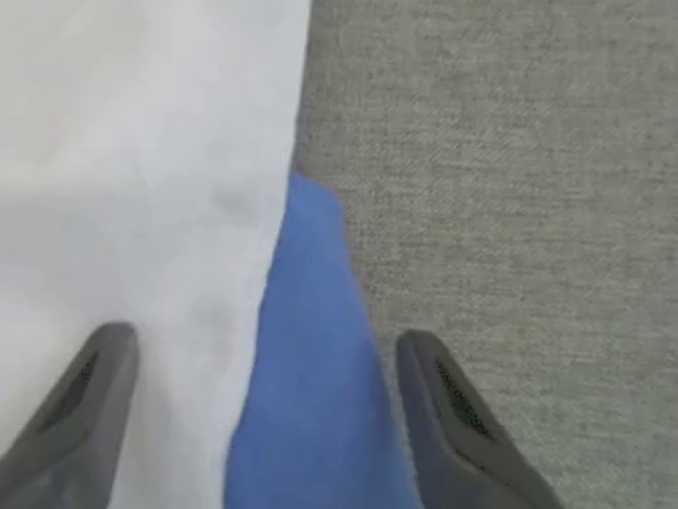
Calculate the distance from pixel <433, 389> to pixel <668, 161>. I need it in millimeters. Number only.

58

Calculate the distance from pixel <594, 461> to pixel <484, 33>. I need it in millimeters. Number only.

75

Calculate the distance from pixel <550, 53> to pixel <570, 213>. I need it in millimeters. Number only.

29

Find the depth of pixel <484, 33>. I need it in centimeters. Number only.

12.3

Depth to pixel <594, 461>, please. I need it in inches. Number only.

4.3

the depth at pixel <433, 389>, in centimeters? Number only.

9.4

